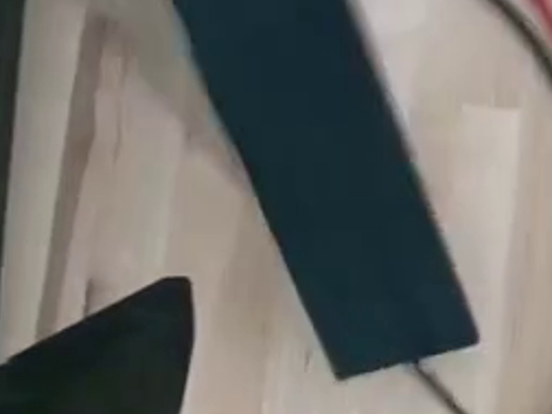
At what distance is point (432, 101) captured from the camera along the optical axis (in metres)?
0.27

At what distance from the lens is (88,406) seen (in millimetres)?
75

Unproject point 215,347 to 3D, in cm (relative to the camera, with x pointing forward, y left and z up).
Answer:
(27.6, 2.2, -5.3)

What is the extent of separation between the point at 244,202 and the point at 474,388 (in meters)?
0.11

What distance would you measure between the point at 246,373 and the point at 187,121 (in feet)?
0.33

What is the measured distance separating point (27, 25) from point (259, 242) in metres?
0.12

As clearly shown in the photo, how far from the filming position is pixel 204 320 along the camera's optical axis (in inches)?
10.90

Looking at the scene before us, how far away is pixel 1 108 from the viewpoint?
10.95 inches

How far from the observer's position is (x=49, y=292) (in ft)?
0.92

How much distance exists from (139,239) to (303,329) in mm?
72

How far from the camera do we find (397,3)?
27.6cm

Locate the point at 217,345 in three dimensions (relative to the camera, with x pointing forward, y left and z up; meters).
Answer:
(0.276, 0.021, -0.052)

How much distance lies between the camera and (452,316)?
0.23 metres

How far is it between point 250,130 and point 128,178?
0.283ft

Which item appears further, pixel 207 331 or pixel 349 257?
pixel 207 331

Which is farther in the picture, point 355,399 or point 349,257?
point 355,399

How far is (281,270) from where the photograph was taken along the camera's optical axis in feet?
0.91

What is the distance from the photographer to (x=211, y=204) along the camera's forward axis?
10.95 inches

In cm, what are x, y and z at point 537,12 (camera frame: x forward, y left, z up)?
(27.2, -10.6, 7.9)

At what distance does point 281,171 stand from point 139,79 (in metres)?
0.10
